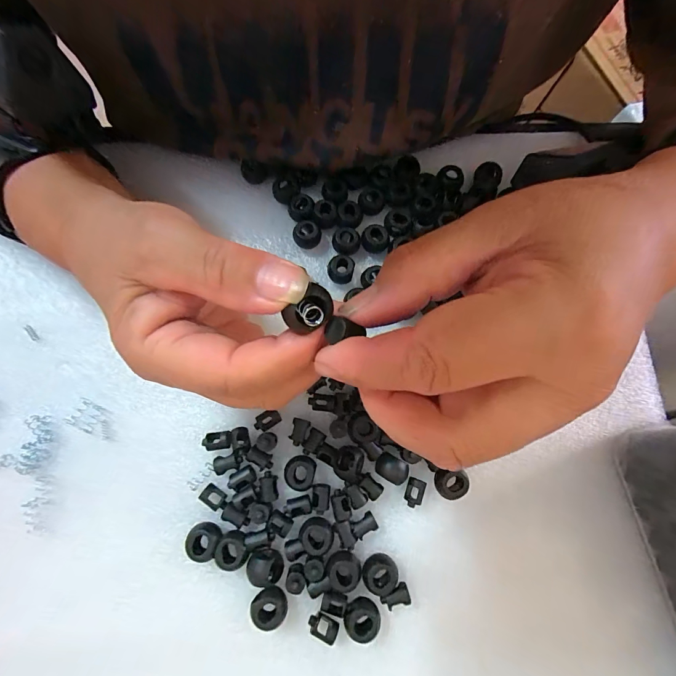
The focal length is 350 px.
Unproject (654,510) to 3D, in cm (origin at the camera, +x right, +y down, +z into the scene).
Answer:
(16.2, 8.8, 17.8)

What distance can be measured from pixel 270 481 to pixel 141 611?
89 millimetres

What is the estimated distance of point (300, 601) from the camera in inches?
7.03

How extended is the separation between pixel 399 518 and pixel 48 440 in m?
0.200

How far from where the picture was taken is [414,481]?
0.190 metres

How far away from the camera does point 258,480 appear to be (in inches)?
7.43

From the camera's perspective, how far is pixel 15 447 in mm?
192

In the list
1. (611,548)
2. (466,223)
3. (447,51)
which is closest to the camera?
(466,223)

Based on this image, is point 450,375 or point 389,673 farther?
point 389,673

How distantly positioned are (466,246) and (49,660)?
0.265 m

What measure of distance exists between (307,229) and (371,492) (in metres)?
0.159

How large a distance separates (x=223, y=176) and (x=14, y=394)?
0.596 ft

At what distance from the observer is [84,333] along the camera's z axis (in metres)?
0.213

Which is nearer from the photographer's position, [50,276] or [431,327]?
[431,327]

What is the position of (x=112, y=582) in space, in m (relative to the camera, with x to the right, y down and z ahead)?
(-0.115, 0.125, 0.178)

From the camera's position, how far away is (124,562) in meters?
0.181

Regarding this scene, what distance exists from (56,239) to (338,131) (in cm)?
15.8

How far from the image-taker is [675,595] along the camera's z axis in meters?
0.180

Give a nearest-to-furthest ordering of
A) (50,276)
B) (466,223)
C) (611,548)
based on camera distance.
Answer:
(466,223)
(611,548)
(50,276)

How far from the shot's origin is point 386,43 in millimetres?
178

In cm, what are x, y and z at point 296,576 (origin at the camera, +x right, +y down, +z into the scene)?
(-2.1, 12.0, 17.5)

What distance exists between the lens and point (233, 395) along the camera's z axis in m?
0.120
